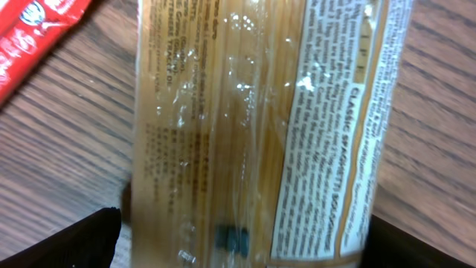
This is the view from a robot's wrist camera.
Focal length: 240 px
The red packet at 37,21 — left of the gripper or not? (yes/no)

yes

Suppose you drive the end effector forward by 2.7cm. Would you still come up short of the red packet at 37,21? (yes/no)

no

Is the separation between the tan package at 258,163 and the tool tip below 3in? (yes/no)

yes

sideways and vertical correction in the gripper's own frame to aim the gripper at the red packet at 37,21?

6.6cm left / 7.2cm up

